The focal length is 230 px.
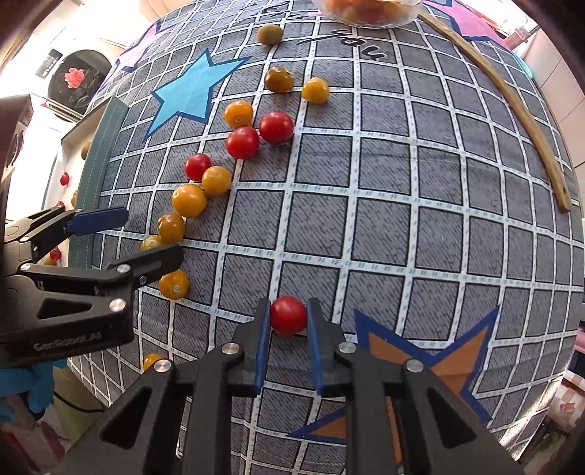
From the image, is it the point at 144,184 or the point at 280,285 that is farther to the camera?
the point at 144,184

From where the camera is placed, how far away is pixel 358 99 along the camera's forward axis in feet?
0.438

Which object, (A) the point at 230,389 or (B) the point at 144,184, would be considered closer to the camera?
(A) the point at 230,389

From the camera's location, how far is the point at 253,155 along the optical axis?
147 mm

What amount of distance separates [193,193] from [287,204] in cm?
6.4

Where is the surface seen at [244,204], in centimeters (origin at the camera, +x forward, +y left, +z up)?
(14.5, 2.8, 3.0)

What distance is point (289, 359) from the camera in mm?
129

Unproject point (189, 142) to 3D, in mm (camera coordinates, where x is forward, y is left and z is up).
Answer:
(164, 83, 92)

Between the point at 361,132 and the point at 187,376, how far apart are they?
0.165 meters

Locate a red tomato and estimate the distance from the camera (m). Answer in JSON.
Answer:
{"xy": [289, 315], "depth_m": 0.113}

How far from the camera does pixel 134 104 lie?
0.200m

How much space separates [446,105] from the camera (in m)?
0.116

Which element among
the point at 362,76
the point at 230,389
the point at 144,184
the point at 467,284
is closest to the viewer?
the point at 230,389

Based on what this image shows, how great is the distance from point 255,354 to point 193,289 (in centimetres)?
9.1

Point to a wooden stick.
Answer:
(512, 106)

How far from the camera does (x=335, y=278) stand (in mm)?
129

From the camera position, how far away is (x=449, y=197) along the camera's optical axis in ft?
0.376

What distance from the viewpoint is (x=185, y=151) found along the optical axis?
0.164 metres

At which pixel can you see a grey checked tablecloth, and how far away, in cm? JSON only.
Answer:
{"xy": [402, 219], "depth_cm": 12.2}

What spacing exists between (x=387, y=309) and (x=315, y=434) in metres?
0.103
